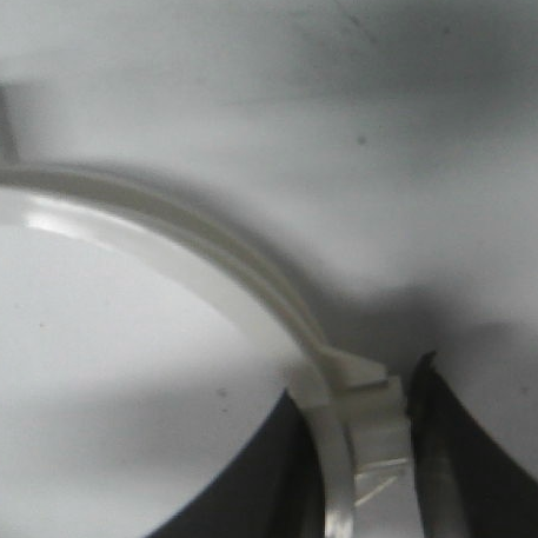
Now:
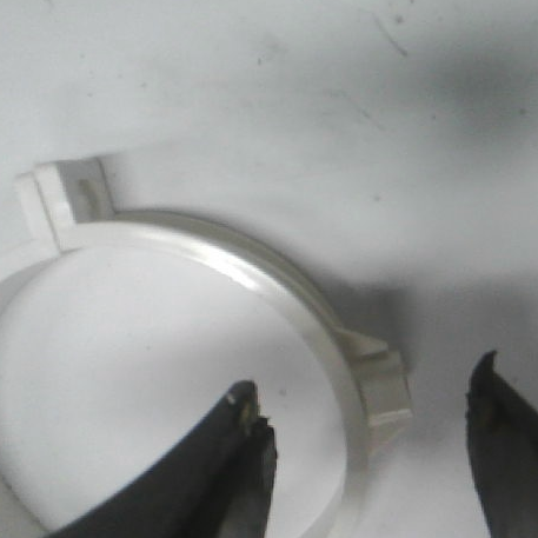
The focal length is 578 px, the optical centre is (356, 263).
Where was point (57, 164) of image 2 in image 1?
out of view
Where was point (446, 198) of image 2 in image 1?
[455, 146]
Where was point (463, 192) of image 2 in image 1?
[478, 139]
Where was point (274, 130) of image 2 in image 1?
[225, 33]
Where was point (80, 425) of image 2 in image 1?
out of view
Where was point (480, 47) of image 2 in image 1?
out of view
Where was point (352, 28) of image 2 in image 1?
out of view
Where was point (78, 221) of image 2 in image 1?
out of view
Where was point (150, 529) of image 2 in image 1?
on the gripper
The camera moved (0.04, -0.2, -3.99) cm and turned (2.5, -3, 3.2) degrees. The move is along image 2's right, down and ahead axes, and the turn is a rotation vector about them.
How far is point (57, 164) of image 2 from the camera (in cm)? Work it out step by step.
In image 1: out of view, so can't triangulate
Depth ≈ 14.2 cm
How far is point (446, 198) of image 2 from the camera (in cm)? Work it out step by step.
In image 1: (455, 146)
Lens distortion: small
With the camera's turn undone = (455, 146) rotated by (-2.5, 3, -3.2) degrees = (479, 165)
Shift in x = 479 - 446 = 33 px
Pixels from centre = 479 - 356 = 123 px
Depth = (focal length × move right - pixels from centre × move ahead) / shift = (578 × 0.04 - 123 × (-3.99)) / 33 = (23.12 - (-490.77)) / 33 = 513.89 / 33 = 15.6 cm
